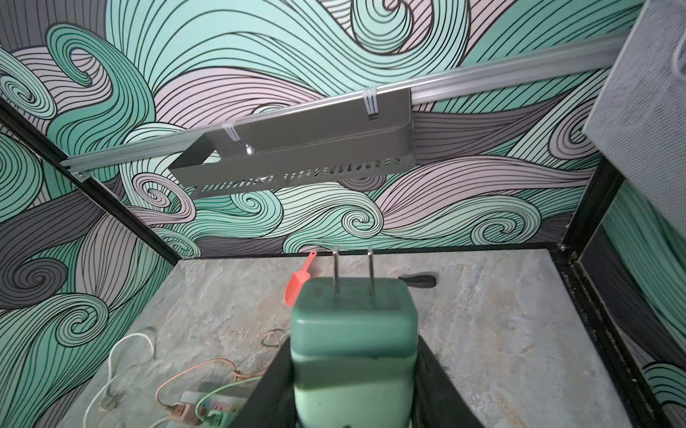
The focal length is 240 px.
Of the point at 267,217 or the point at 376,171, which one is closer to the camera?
the point at 376,171

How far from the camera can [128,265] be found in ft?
2.486

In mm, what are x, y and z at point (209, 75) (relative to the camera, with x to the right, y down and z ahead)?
(-262, -232, 439)

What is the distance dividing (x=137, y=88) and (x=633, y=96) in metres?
0.781

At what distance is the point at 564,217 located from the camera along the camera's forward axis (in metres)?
0.520

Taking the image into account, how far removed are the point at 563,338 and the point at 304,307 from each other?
0.551 meters

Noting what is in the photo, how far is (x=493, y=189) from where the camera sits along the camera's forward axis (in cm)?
50.8

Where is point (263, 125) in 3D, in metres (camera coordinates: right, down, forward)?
(-0.164, -0.148, 0.443)

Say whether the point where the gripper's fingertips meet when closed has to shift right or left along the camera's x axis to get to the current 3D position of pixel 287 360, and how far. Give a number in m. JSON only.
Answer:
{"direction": "left", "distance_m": 0.020}

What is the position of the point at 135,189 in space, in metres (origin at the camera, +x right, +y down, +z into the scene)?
(-0.623, -0.055, 0.688)

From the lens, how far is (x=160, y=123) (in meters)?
0.525

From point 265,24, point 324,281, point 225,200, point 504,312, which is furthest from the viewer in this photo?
point 225,200

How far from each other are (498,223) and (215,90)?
0.657 m

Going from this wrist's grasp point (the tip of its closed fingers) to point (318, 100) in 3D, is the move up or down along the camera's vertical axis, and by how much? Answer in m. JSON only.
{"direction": "up", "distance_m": 0.230}

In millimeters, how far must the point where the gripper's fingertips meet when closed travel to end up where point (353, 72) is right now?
402

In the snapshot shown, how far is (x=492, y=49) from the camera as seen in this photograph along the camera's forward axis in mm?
348

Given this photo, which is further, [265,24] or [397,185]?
[397,185]

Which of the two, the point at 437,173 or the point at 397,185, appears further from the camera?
the point at 397,185

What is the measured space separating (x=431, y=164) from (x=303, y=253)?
0.458 meters

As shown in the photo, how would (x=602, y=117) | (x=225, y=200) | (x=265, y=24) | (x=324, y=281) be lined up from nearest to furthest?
(x=324, y=281), (x=602, y=117), (x=265, y=24), (x=225, y=200)

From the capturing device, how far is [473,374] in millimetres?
424

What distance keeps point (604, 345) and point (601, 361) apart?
0.039 metres

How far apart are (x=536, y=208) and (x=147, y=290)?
45.13 inches

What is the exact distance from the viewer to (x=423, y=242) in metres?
0.649

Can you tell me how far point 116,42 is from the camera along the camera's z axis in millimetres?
426

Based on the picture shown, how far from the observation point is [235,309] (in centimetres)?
65.2

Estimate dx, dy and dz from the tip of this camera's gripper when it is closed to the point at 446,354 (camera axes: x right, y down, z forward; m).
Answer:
(0.178, 0.204, 0.361)
